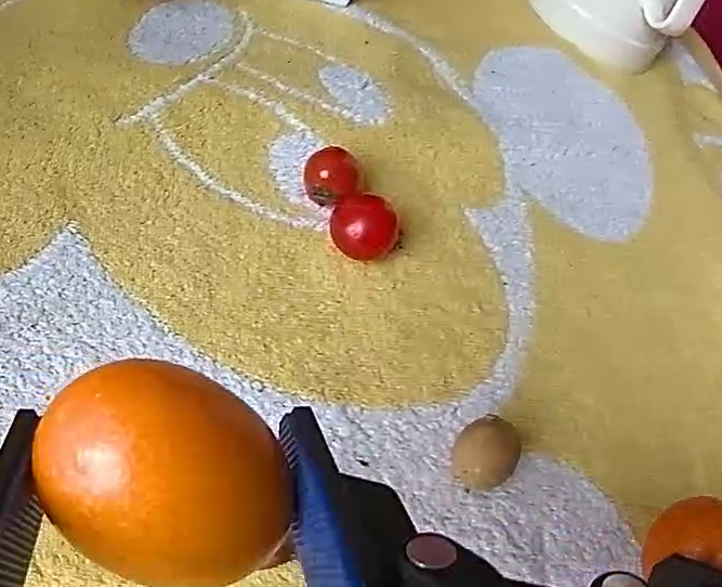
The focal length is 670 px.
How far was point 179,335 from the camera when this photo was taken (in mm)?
248

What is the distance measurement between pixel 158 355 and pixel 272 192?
0.10m

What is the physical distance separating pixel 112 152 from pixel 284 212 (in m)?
0.08

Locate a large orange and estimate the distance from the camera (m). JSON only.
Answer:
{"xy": [159, 472], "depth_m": 0.089}

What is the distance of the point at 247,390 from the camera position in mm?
247

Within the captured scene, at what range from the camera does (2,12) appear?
0.991 feet

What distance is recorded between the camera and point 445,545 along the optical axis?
0.09 metres

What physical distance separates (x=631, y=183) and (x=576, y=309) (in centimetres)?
11.8

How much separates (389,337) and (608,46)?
31.7 cm

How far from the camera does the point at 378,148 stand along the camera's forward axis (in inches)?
12.89

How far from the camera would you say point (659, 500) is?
28.6 cm

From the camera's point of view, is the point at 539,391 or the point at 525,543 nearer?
the point at 525,543

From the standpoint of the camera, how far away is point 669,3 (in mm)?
409

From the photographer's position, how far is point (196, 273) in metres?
0.26

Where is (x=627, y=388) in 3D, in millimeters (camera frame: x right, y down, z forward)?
(135, 47, 311)

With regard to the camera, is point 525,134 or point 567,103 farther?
point 567,103

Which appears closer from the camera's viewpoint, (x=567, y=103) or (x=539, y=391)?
(x=539, y=391)

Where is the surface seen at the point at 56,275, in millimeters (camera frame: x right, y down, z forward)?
(-119, -6, 242)
